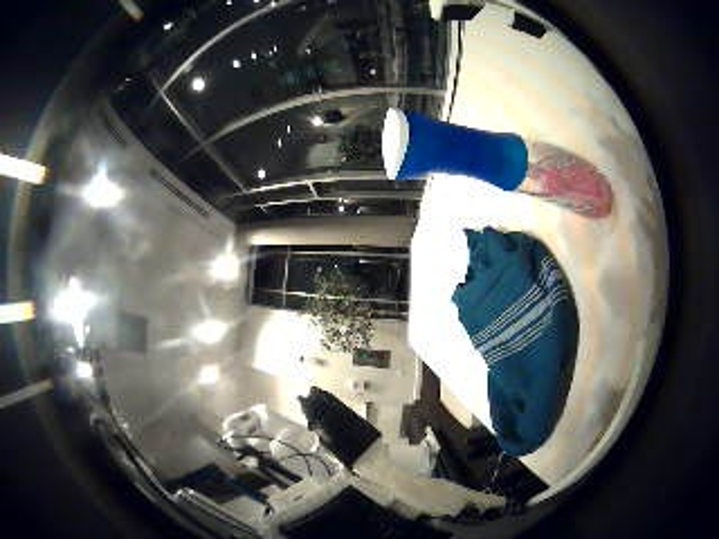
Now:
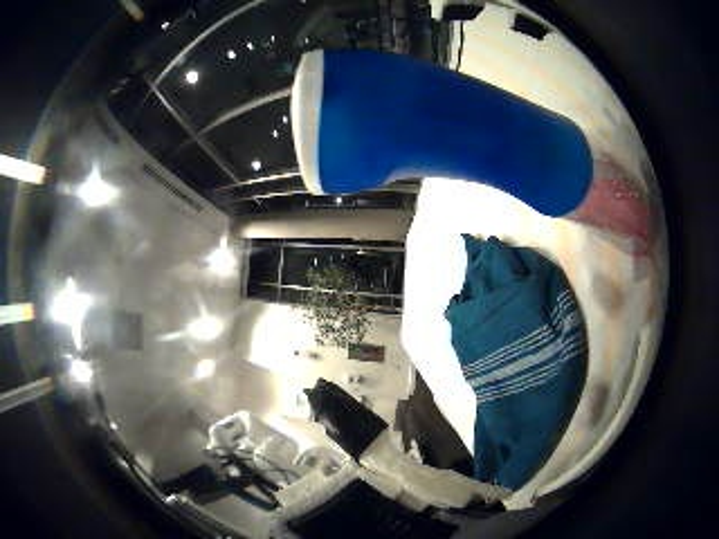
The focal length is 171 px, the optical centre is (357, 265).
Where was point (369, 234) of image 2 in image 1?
[373, 241]
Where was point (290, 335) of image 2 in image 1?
[296, 341]
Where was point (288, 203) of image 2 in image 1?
[292, 210]
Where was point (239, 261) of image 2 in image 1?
[244, 267]
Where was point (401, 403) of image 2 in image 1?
[406, 407]
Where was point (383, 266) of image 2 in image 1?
[387, 272]
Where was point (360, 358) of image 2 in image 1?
[366, 363]
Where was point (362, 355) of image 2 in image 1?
[368, 361]
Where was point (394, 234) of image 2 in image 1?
[397, 241]
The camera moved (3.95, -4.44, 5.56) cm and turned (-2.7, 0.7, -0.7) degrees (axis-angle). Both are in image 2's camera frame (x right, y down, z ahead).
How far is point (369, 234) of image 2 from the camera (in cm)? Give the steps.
Match in image 1: (373, 241)
Lens distortion: small
Corrected for the turn = (373, 241) rotated by (2.7, -0.7, 0.7) degrees = (371, 233)
Shift in x = 371 - 369 = 2 px, too small to triangulate
Depth ≈ 300.2 cm
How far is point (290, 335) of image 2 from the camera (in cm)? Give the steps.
Match in image 1: (296, 341)
Lens distortion: small
Corrected for the turn = (296, 341) rotated by (2.7, -0.7, 0.7) degrees = (294, 331)
Shift in x = 294 - 290 = 4 px, too small to triangulate
Depth ≈ 331.6 cm
